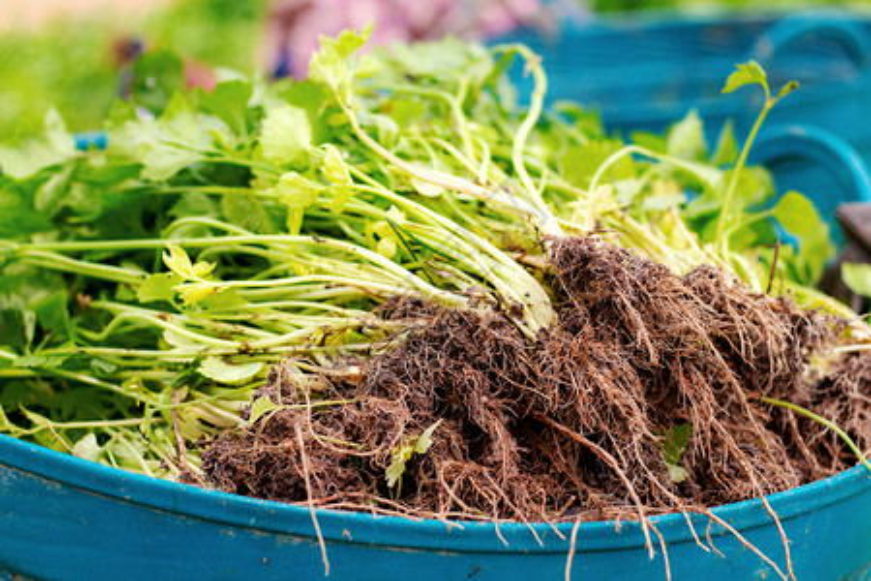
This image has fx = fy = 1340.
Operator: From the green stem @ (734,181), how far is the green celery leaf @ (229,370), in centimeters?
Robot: Approximately 34.7 cm.
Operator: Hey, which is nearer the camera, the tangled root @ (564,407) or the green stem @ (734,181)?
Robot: I'd say the tangled root.
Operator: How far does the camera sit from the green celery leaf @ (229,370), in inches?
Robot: It's 28.1 in away.
